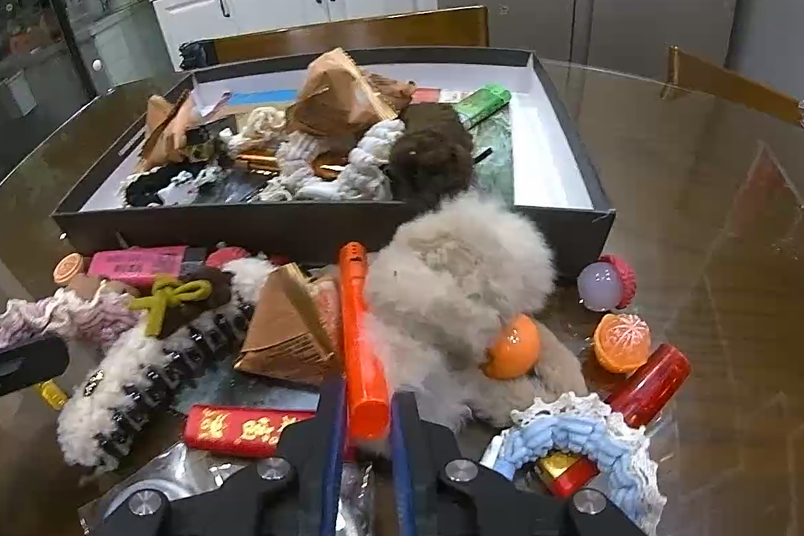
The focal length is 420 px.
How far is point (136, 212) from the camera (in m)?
0.195
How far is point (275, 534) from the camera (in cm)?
6.4
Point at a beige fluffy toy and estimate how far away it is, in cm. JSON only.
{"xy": [472, 264], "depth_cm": 12.1}
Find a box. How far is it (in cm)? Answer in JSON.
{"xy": [556, 185], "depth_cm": 21.6}
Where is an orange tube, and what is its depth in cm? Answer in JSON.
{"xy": [366, 388], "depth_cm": 11.1}
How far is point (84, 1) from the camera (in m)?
1.458
